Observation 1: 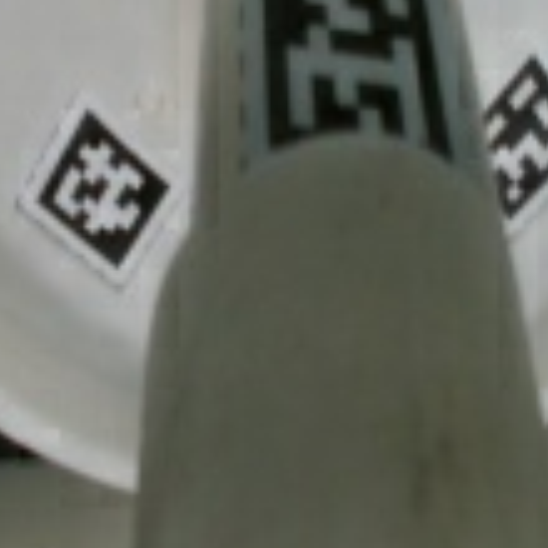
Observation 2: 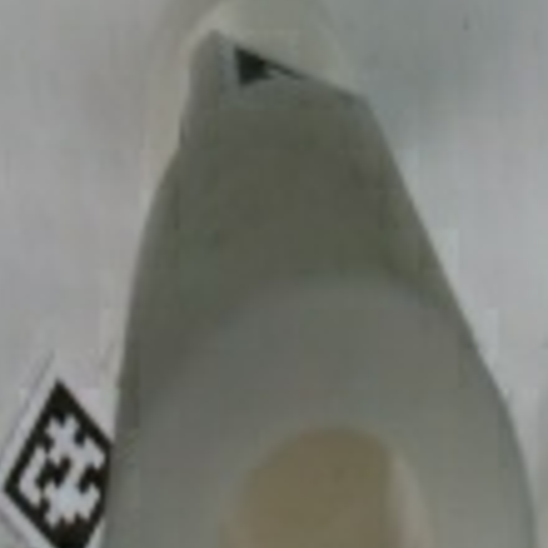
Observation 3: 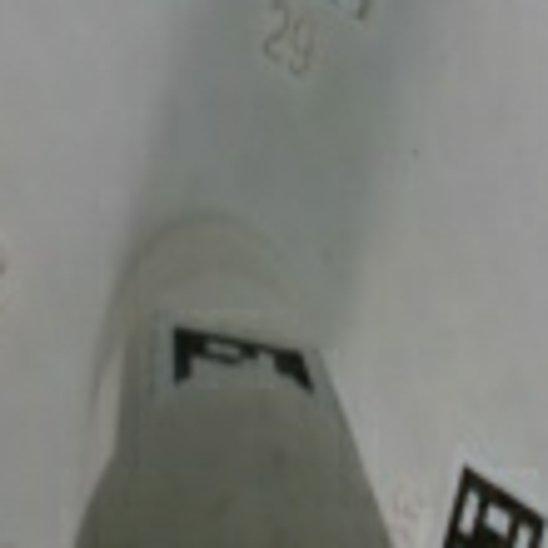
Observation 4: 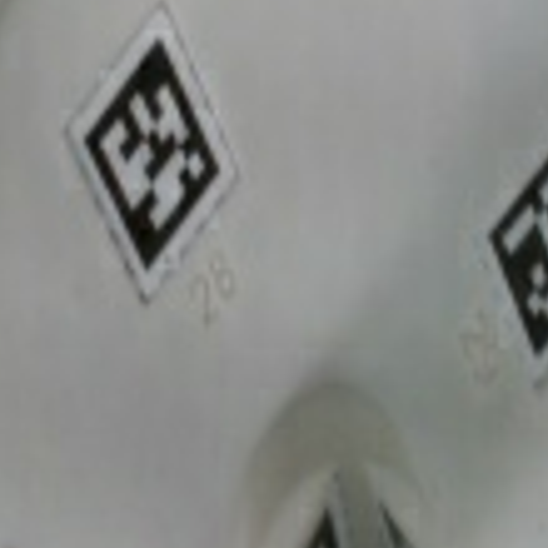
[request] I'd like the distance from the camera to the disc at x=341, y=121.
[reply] 16.8 centimetres.
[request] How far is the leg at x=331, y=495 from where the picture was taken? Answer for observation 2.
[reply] 9.0 centimetres.
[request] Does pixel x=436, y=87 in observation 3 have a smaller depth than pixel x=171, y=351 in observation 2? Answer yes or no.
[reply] No.
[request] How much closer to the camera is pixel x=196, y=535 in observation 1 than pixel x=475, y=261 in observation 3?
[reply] 9.0 centimetres.
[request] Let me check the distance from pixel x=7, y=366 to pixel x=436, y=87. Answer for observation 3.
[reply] 8.8 centimetres.
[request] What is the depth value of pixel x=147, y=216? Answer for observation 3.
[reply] 15.2 centimetres.
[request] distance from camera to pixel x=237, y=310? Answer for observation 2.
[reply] 7.0 centimetres.
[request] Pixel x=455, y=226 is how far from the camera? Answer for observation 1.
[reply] 8.0 centimetres.
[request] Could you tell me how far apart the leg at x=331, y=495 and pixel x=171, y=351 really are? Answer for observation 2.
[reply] 2.6 centimetres.
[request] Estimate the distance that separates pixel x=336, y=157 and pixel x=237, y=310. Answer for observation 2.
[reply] 2.3 centimetres.
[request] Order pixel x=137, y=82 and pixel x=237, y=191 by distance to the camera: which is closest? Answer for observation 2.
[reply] Pixel x=237, y=191.
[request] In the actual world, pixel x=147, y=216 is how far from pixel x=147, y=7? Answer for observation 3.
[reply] 2.2 centimetres.
